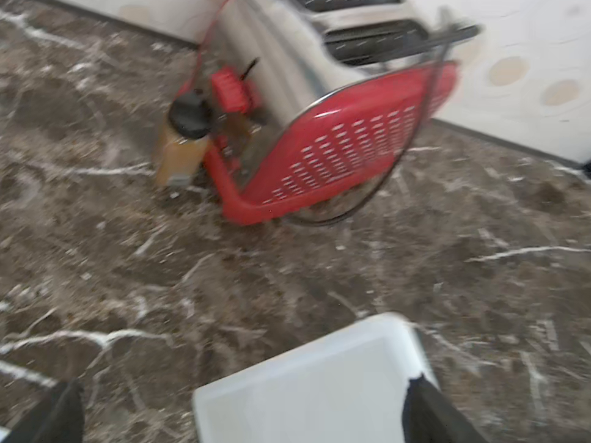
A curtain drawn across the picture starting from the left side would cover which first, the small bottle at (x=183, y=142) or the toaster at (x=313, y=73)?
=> the small bottle
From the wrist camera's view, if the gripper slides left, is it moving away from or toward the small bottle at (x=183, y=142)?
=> toward
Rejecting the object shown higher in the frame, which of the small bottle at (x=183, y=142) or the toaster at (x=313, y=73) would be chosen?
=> the small bottle
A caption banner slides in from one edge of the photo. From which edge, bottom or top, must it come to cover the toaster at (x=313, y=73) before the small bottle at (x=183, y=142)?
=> top
